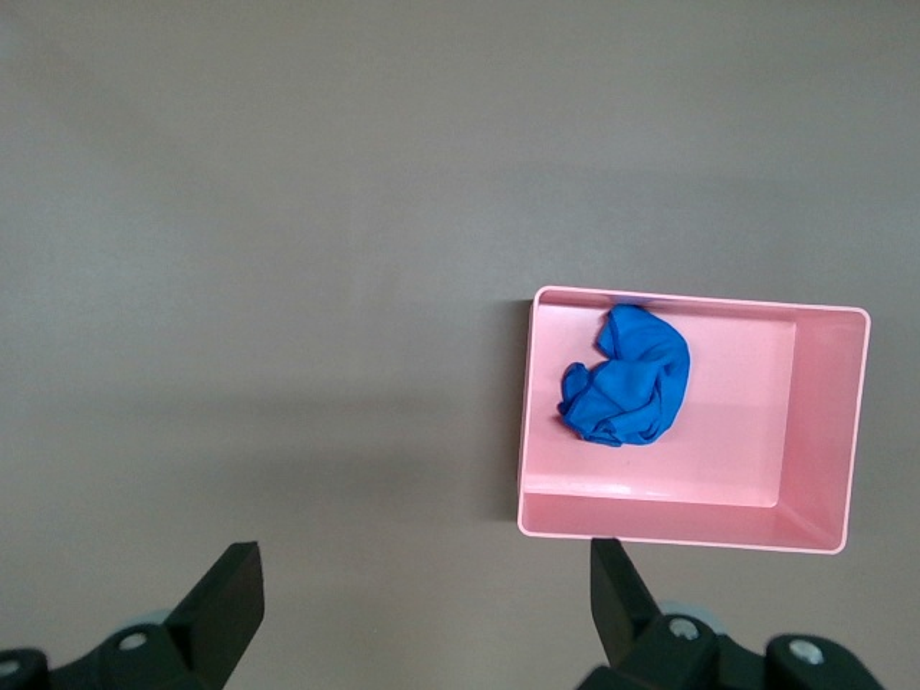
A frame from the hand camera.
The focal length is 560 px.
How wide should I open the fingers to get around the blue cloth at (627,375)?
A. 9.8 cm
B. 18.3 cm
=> A. 9.8 cm
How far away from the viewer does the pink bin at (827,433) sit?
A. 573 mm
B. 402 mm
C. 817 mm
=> A. 573 mm
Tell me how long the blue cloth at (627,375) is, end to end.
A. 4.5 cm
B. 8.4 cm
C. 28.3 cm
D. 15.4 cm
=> D. 15.4 cm
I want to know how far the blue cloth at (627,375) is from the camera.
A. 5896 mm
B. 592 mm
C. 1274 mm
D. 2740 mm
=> B. 592 mm
